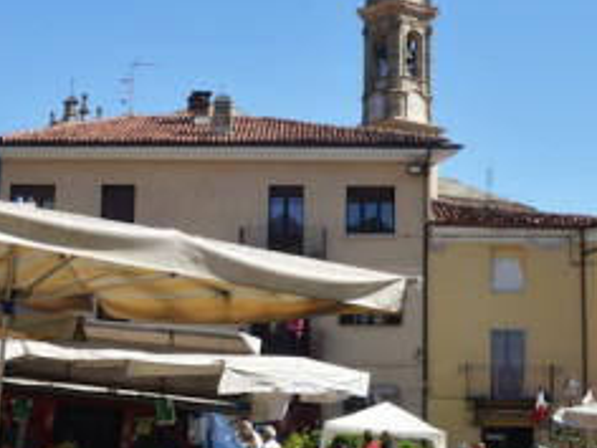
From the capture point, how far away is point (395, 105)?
2732 inches

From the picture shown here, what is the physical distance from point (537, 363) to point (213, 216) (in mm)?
10340

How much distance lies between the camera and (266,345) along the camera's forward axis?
125 feet

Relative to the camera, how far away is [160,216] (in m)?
40.3

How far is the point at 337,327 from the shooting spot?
1542 inches

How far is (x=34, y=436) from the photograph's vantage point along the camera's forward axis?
64.0 ft

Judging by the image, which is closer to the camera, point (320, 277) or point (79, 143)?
point (320, 277)

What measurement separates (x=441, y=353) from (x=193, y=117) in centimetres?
1146

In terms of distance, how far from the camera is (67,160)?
40796 mm

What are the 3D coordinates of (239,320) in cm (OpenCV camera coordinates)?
(-38, 61, 870)

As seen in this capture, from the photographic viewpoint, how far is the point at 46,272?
8.24m

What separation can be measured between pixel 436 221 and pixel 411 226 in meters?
0.77

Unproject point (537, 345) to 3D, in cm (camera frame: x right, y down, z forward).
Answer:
(693, 351, 3987)

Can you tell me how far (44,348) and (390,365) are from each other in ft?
77.1

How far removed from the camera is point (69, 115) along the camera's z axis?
48.6m

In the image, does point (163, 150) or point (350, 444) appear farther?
point (163, 150)

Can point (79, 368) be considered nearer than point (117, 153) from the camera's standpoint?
Yes

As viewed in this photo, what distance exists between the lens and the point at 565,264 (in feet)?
132

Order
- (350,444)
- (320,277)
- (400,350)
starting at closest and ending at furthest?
(320,277), (350,444), (400,350)

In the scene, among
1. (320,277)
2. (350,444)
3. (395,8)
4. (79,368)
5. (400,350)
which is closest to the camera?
(320,277)

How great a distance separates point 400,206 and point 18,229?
109ft

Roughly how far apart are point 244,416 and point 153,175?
1873cm

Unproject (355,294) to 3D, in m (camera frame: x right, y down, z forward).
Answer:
(0.32, 0.40, 7.69)
